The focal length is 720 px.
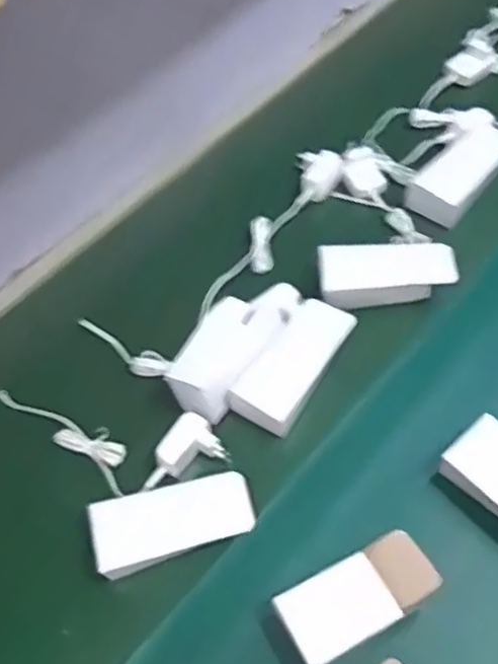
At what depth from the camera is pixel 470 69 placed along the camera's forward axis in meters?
1.02

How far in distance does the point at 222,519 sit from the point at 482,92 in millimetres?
718

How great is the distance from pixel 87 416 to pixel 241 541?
0.36 metres

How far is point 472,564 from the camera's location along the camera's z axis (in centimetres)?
66.3

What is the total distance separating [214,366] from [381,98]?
26.27 inches

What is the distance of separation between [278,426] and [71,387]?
32.1 cm

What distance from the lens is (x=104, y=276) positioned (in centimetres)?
92.0

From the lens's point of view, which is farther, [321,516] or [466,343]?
[466,343]

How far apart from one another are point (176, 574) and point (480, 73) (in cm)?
79.3

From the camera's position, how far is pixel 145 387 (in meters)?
0.99

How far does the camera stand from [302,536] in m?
0.68

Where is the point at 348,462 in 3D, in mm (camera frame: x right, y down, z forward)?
(100, 131, 719)

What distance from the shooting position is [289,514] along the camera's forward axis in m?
0.69

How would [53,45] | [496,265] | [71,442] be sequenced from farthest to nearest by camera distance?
[496,265], [71,442], [53,45]

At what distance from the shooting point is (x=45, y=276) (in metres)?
0.90

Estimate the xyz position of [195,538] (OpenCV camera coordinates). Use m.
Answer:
(-0.048, 0.188, 0.649)

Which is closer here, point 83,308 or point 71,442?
point 71,442

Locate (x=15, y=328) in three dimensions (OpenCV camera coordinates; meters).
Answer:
(-0.290, -0.003, 0.890)

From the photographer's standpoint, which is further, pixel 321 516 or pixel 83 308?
pixel 83 308

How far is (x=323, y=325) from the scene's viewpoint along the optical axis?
0.77m

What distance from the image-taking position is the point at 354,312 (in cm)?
81.2

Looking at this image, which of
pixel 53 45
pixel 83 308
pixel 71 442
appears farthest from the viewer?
pixel 83 308

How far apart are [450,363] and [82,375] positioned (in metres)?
0.47
